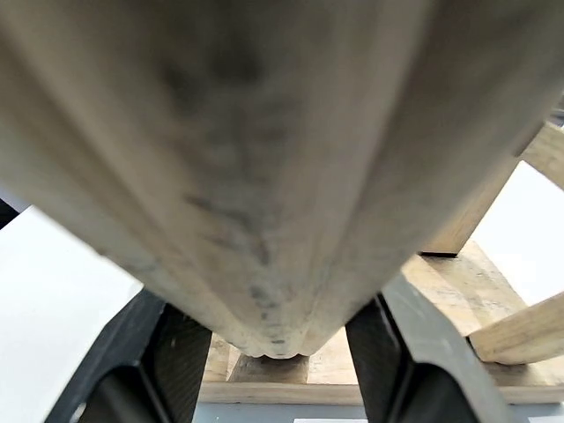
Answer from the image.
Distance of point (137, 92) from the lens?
Approximately 2.9 centimetres.
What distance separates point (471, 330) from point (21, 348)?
Approximately 28.1 centimetres.
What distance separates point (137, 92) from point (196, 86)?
Approximately 0.7 centimetres.
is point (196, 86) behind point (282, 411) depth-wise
No.
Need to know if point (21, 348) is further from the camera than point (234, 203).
Yes.
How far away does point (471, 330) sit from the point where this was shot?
Approximately 16.4 centimetres.
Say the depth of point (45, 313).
Approximately 18.6 centimetres.
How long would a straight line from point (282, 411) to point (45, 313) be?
Approximately 17.5 centimetres.
